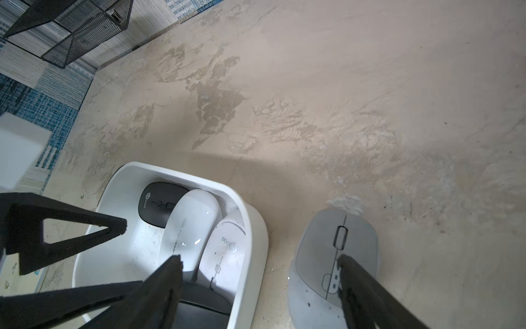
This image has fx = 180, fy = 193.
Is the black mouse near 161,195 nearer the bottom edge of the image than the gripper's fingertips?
no
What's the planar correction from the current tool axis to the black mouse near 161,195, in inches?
left by 5.6 inches, down by 2.8 inches
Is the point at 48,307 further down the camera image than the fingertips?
yes
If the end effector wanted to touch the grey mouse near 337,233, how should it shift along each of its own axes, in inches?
right by 2.5 inches, down by 1.2 inches, forward by 2.1 inches
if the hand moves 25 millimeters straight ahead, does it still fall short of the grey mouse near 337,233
yes
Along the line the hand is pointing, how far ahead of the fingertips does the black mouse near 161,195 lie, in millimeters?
roughly 154 millimeters
